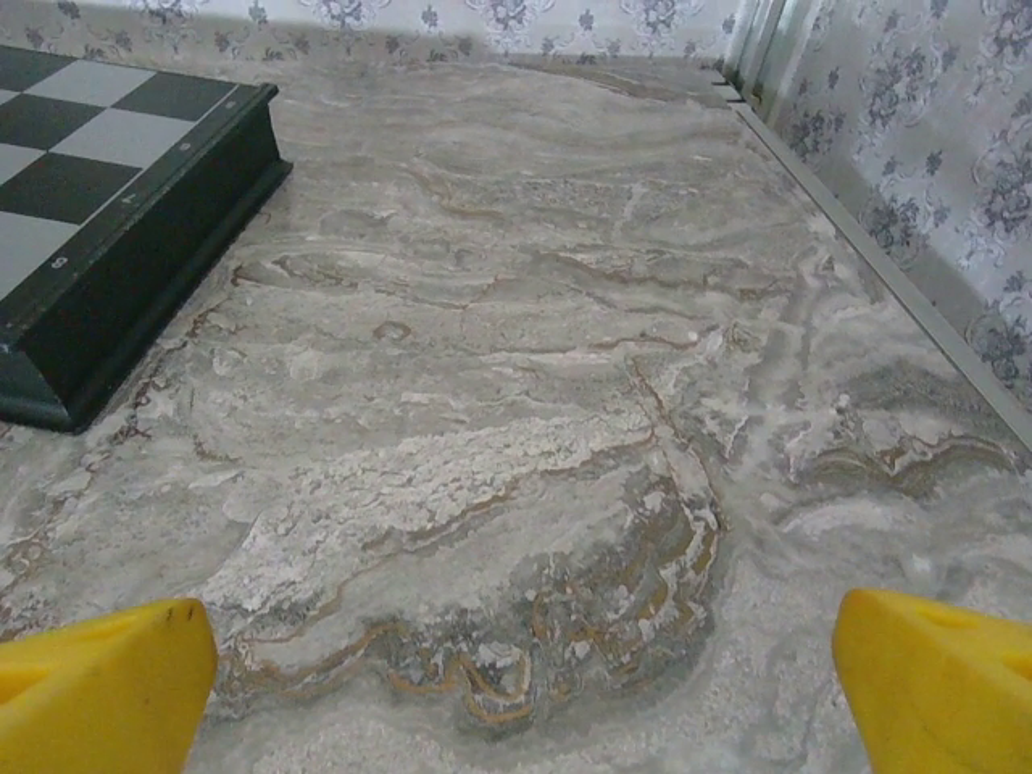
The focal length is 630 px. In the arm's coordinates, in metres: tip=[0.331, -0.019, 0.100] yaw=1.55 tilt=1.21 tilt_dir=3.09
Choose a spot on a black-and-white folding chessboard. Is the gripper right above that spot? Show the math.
Black-and-white folding chessboard: pixel (134, 170)
Where the gripper would land: (501, 769)
Gap right in the picture ≈ -0.144 m
Gap up in the picture ≈ 0.190 m
Picture right, in the arm's axes = (cos(yaw), sin(yaw)) = (cos(1.55), sin(1.55)) = (0.021, 1.000)
Picture up, in the arm's axes = (-sin(yaw), cos(yaw)) = (-1.000, 0.021)
Move = gap right * picture right + gap up * picture up = -0.144 * (0.021, 1.000) + 0.190 * (-1.000, 0.021) = (-0.193, -0.140) m
Goal = tip + move = (0.331, -0.019) + (-0.193, -0.140) = (0.138, -0.159) m
Length of the move = sqrt((-0.193)^2 + (-0.140)^2) = 0.238 m
Lined up (within 0.02 m)? 0.238 >= 0.02, so no
